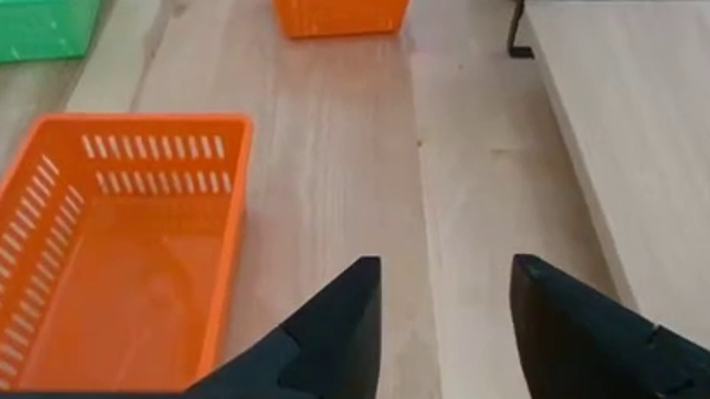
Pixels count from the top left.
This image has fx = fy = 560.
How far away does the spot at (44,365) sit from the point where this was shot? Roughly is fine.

27 cm

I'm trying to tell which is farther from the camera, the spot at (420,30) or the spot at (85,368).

The spot at (420,30)

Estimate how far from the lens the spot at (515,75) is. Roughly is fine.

40 cm

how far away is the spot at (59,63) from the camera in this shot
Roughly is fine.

41 cm

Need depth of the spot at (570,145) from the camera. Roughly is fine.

31 cm

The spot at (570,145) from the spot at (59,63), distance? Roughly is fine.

36 cm

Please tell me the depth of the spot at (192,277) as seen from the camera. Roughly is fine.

30 cm

